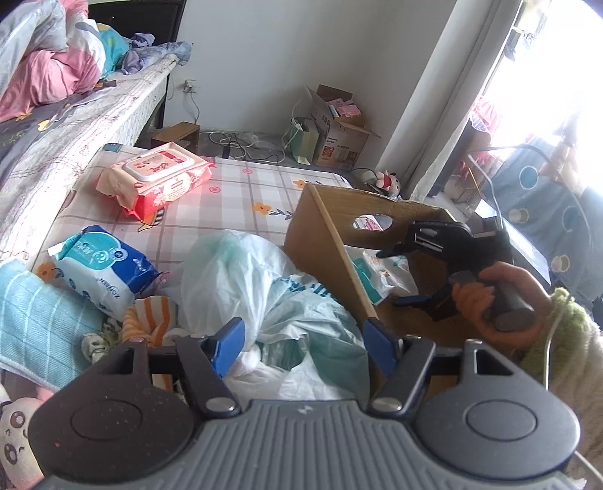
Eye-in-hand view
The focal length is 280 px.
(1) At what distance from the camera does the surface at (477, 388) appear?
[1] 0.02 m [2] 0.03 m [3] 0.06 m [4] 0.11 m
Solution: 3
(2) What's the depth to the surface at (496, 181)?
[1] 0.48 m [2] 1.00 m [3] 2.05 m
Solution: 3
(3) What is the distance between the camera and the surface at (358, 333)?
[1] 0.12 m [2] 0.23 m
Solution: 2
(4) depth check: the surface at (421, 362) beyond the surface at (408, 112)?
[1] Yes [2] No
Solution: 2
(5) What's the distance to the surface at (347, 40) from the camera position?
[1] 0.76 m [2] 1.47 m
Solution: 2
